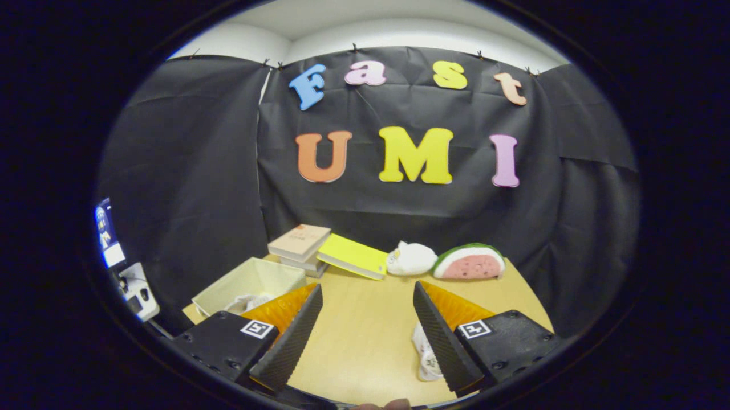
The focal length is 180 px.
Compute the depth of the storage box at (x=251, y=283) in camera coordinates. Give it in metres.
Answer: 0.442 m.
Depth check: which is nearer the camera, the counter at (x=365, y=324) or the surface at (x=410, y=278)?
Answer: The counter at (x=365, y=324).
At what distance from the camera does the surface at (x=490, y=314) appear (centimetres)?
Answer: 7.3 cm.
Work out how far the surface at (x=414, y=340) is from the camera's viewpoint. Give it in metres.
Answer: 0.326 m.
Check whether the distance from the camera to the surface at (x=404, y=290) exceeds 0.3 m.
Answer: Yes.
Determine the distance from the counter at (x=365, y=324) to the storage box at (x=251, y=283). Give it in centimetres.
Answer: 37.3 cm.
